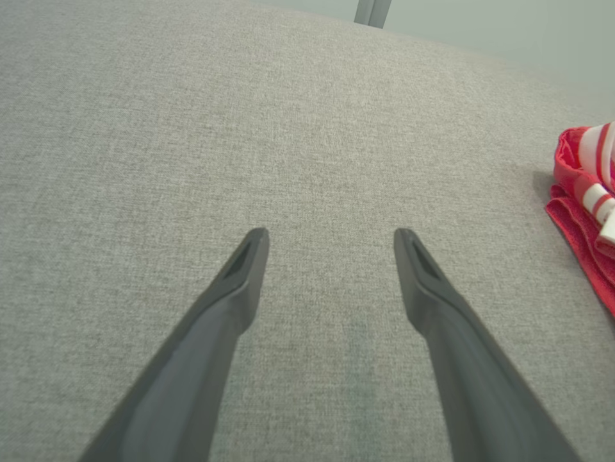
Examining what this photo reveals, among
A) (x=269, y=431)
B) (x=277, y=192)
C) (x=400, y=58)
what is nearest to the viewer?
(x=269, y=431)

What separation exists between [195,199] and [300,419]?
0.108 metres

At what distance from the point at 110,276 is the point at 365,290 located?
10.9 cm

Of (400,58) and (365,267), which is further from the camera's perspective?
(400,58)

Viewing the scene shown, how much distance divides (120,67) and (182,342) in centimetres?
21.7

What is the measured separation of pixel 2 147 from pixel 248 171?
123 millimetres

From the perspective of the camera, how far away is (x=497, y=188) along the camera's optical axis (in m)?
0.194

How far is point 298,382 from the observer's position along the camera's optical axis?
12.4cm

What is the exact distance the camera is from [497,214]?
0.181m

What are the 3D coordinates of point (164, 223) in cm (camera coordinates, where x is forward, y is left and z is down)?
(14.6, 6.6, -0.4)

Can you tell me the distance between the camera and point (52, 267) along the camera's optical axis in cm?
12.8

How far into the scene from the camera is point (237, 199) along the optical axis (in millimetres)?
159

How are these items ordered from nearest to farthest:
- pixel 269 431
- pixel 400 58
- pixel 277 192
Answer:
1. pixel 269 431
2. pixel 277 192
3. pixel 400 58

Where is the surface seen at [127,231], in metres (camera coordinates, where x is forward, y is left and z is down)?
(0.141, 0.080, 0.000)

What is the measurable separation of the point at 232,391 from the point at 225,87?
185 millimetres

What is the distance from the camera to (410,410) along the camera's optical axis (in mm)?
126

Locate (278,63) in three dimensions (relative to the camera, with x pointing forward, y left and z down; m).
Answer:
(0.244, 0.022, -0.134)

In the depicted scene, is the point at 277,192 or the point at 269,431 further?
the point at 277,192

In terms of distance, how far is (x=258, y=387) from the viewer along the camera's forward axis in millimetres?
121

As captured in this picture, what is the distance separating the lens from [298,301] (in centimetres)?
13.8

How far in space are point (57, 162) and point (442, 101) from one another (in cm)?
26.4

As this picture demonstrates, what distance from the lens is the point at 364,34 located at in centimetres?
32.7

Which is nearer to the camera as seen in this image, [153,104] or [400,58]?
[153,104]
